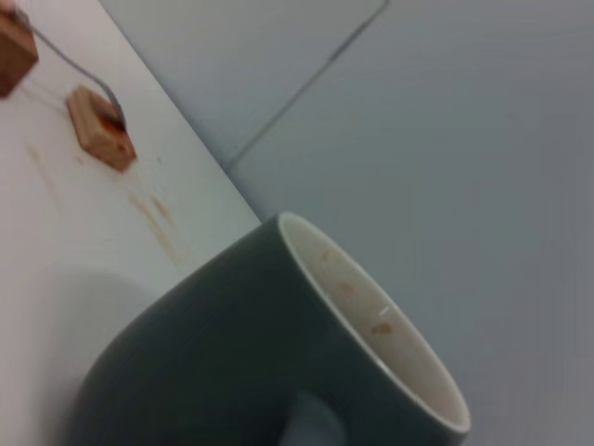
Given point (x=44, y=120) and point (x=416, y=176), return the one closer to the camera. point (x=44, y=120)
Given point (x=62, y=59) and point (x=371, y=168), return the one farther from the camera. point (x=371, y=168)
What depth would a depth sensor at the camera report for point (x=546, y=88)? 46.2 centimetres
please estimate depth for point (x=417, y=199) 48.5 centimetres
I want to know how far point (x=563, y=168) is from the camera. 44.5 centimetres
